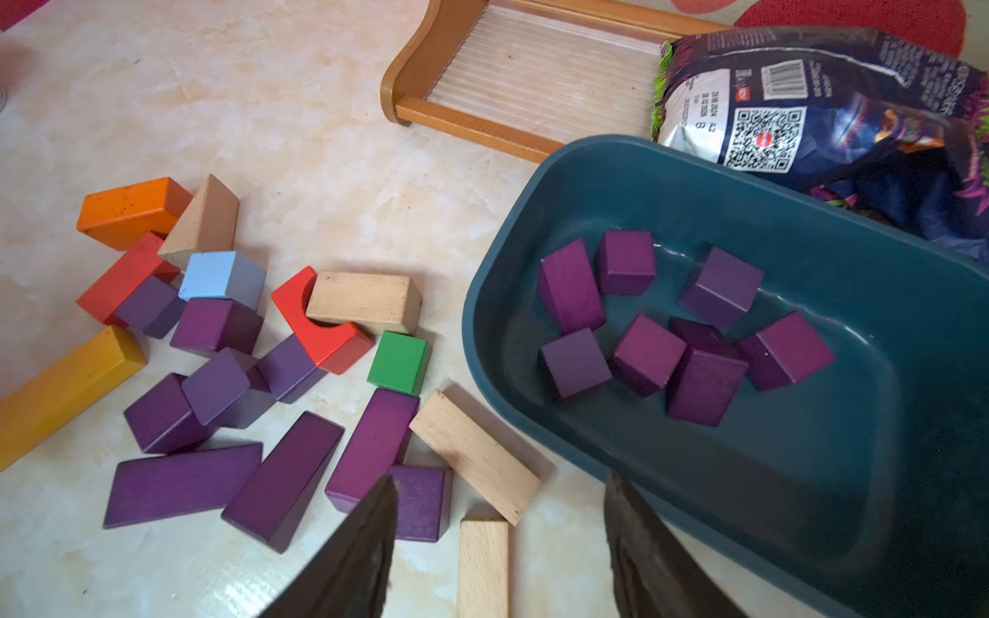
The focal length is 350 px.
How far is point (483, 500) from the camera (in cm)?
19.2
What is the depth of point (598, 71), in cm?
31.9
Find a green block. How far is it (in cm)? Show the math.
Pixel: (399, 363)
Edge pixels: (375, 355), (425, 370)
Size in the image = √((425 - 375)² + (370 - 355)²) = 52 px
True size ≈ 3.2 cm
Distance from the camera = focal length · true size / size in the image = 350 · 3.2 / 52 = 21.5 cm
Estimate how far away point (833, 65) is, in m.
0.199
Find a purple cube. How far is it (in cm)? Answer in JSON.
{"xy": [784, 350], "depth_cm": 18.6}
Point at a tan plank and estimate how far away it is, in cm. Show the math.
Pixel: (451, 434)
Edge pixels: (420, 409), (528, 504)
Size in the image = √((528 - 420)² + (504 - 409)²) = 144 px
True size ≈ 7.4 cm
Distance from the camera = focal length · true size / size in the image = 350 · 7.4 / 144 = 18.0 cm
